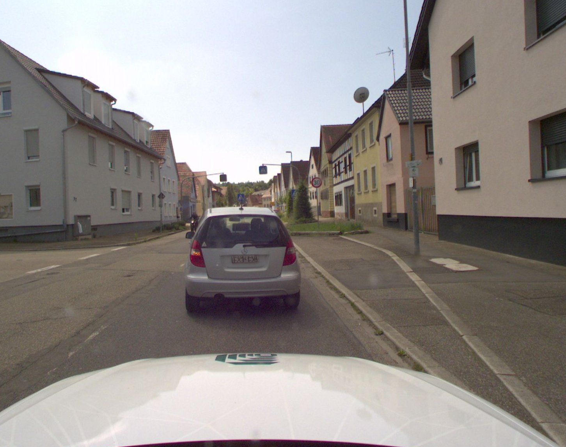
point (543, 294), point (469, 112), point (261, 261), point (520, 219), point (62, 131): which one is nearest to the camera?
point (261, 261)

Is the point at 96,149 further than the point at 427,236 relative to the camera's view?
Yes

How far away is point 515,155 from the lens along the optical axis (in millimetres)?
9223

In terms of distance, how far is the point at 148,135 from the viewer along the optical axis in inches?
1280

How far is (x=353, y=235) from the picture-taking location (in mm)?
18477

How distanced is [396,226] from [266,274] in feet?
53.3

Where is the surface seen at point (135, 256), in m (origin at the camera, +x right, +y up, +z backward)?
(-5.27, -1.13, -12.89)

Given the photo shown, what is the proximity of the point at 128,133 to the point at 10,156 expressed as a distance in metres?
10.5

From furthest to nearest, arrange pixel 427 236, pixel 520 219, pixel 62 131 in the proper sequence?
pixel 62 131 > pixel 427 236 > pixel 520 219

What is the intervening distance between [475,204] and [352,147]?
66.3 feet

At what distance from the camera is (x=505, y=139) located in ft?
31.5

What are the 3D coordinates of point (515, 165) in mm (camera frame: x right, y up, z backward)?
(5200, 1319, -9233)

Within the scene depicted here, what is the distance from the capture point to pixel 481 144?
1065cm

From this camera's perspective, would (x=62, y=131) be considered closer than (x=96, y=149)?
Yes

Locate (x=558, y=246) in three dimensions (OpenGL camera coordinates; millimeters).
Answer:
(5326, -431, -8141)

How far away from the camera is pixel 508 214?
9.63m

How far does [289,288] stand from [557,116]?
22.0 ft

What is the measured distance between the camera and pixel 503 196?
32.1 feet

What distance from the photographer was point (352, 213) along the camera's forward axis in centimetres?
3334

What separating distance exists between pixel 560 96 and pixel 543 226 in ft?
8.35

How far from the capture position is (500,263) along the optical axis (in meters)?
8.68

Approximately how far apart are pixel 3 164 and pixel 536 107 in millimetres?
23247

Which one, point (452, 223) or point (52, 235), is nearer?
point (452, 223)
